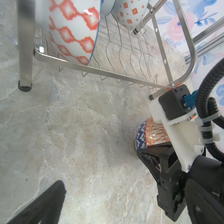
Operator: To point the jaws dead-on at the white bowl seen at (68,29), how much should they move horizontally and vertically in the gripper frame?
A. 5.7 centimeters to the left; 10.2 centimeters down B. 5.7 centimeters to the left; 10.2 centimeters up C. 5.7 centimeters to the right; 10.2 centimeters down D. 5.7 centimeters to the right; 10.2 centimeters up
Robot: B. 5.7 centimeters to the left; 10.2 centimeters up
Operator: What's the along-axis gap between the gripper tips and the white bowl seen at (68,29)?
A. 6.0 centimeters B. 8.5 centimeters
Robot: B. 8.5 centimeters
